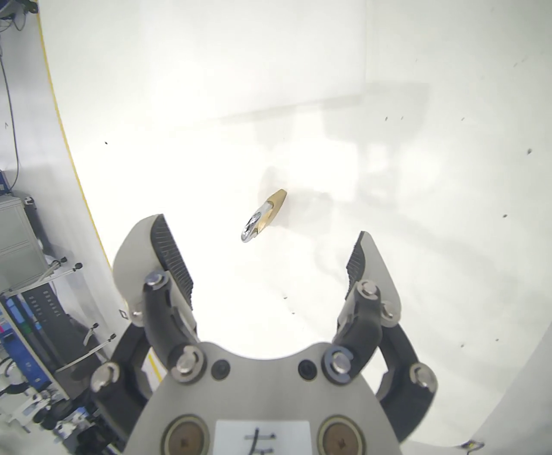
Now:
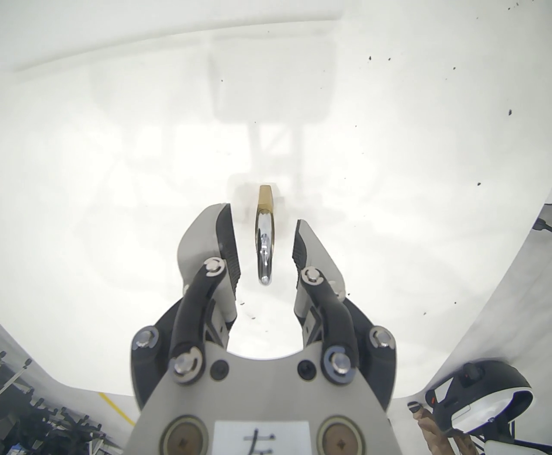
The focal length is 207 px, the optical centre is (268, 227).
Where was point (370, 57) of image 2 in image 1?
[386, 118]
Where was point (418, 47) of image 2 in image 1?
[427, 106]
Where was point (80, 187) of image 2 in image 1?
[195, 198]
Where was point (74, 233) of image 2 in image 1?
[185, 226]
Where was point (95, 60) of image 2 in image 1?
[214, 126]
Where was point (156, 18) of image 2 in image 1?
[249, 104]
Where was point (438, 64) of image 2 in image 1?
[447, 117]
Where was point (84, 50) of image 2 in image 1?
[209, 120]
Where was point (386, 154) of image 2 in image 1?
[405, 186]
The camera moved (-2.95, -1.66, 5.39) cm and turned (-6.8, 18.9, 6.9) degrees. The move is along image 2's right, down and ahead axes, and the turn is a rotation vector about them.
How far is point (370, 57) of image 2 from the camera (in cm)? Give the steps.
Same point in image 1: (386, 118)
Lens distortion: too large to triangulate
Depth: about 10.6 cm
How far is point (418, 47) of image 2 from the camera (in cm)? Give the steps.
Same point in image 1: (427, 106)
Lens distortion: too large to triangulate
Depth: about 10.3 cm
